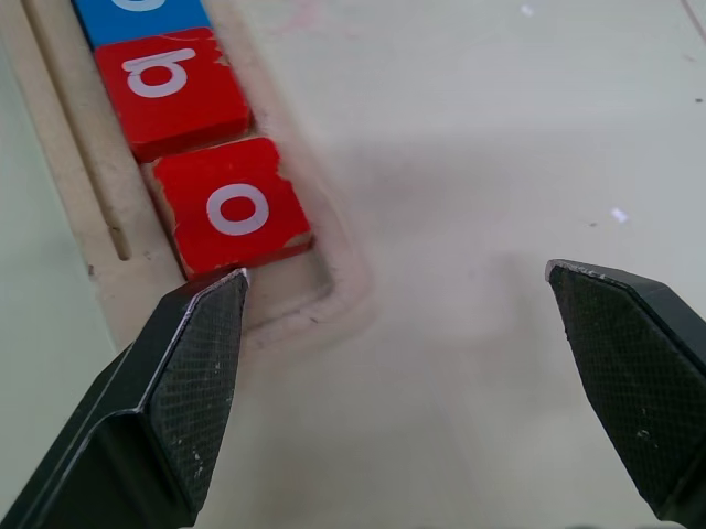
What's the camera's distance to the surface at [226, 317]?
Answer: Maybe 8.5 centimetres.
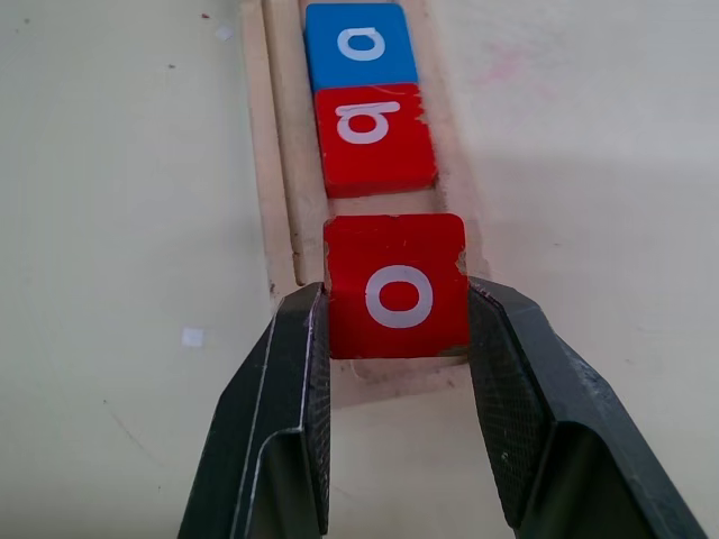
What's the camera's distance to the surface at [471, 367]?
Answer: Maybe 9.5 centimetres.
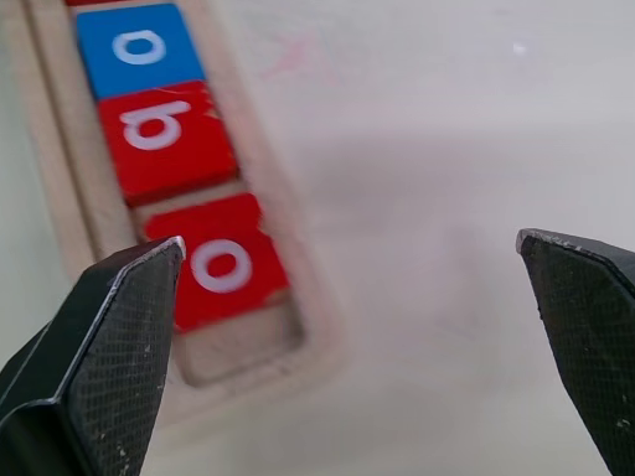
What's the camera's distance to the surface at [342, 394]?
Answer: Maybe 11.6 centimetres.
